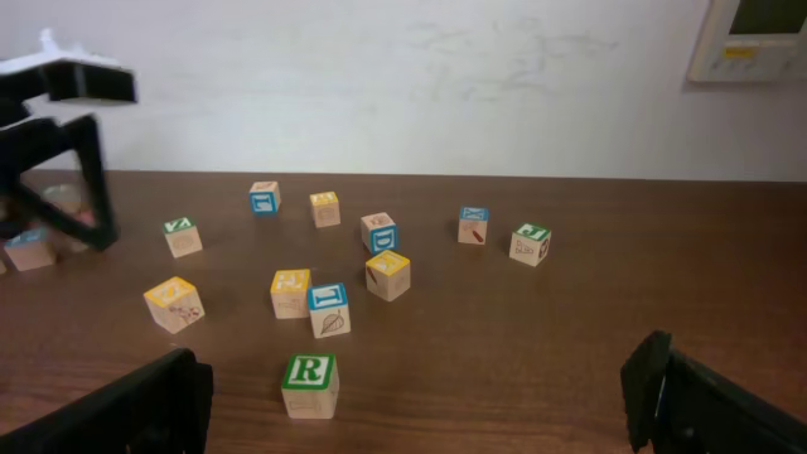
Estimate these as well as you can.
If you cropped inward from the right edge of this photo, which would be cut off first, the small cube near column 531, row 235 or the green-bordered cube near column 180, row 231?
The small cube

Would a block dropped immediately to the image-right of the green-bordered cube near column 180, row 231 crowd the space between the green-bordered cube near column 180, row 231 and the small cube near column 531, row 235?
Yes

